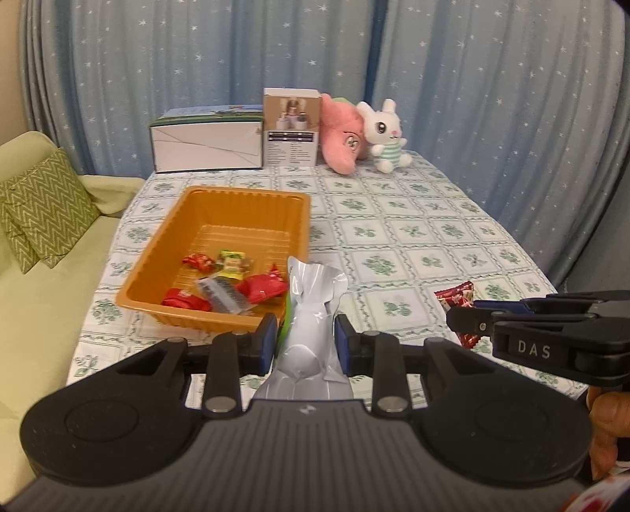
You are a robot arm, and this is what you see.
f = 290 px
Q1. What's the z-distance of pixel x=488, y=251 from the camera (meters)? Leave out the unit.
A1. 0.506

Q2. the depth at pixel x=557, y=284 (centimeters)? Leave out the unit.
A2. 107.5

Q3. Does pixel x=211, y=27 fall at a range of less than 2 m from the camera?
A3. yep

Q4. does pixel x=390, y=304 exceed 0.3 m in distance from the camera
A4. yep

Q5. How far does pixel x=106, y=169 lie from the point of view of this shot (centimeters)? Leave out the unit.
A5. 109.0

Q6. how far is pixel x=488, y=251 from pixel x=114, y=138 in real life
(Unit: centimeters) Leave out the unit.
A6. 138.3

